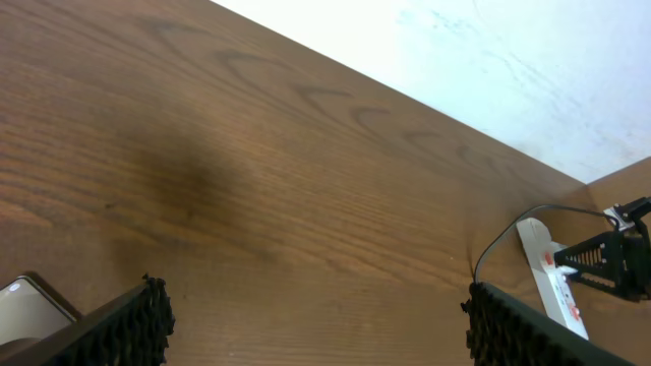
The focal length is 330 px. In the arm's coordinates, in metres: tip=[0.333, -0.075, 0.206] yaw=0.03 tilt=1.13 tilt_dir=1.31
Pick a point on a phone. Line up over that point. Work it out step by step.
Phone: at (35, 316)
Spot straight below the gripper: (177, 363)
Offset right in the picture ≈ -0.094 m
Offset up in the picture ≈ 0.022 m
Picture right, in the arm's axes = (cos(yaw), sin(yaw)) = (cos(0.03), sin(0.03)) = (1.000, 0.030)
Picture up, in the arm's axes = (-sin(yaw), cos(yaw)) = (-0.030, 1.000)
Move = offset right × picture right + offset up × picture up = -0.094 × (1.000, 0.030) + 0.022 × (-0.030, 1.000) = (-0.095, 0.019) m
Goal = tip + move = (0.333, -0.075) + (-0.095, 0.019) = (0.238, -0.056) m
Distance to move = √((-0.095)² + 0.019²) = 0.097 m
Lined up already (within 0.02 m)? 0.097 ≥ 0.02, so no
